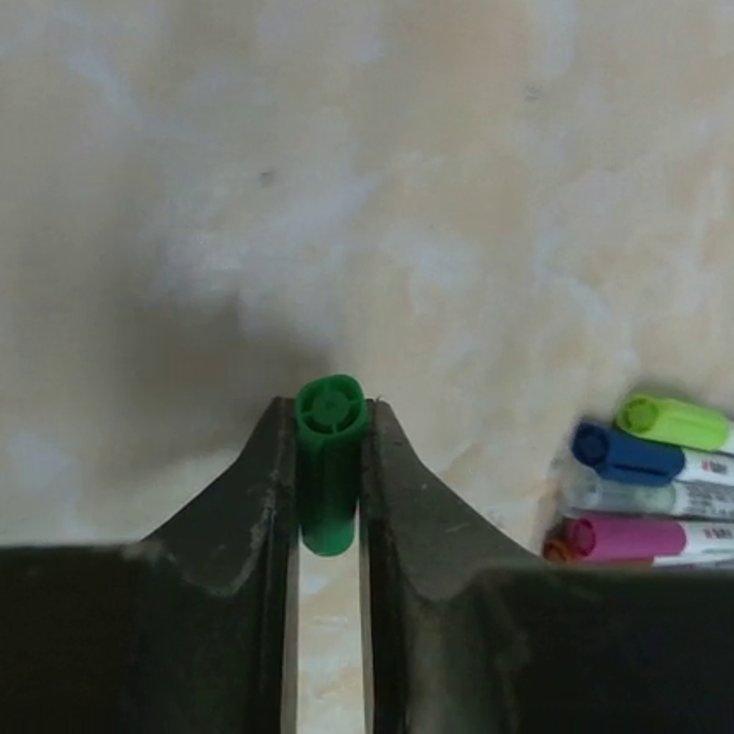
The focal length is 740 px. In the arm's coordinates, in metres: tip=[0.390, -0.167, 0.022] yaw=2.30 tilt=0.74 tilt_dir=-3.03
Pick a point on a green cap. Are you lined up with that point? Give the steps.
Green cap: pixel (327, 486)
Spot straight below the gripper: (314, 405)
Offset right in the image ≈ -0.010 m
Offset up in the image ≈ -0.005 m
Image right, in the arm's axes = (cos(yaw), sin(yaw)) = (cos(2.30), sin(2.30)) = (-0.666, 0.746)
Image up, in the arm's axes = (-sin(yaw), cos(yaw)) = (-0.746, -0.666)
Move = offset right * image right + offset up * image up = -0.010 * (-0.666, 0.746) + (-0.005) * (-0.746, -0.666) = (0.010, -0.004) m
Target = tip + move = (0.390, -0.167) + (0.010, -0.004) = (0.400, -0.171) m
Length of the move = sqrt(0.010^2 + (-0.004)^2) = 0.011 m
Lined up (within 0.02 m)? 0.011 < 0.02, so yes
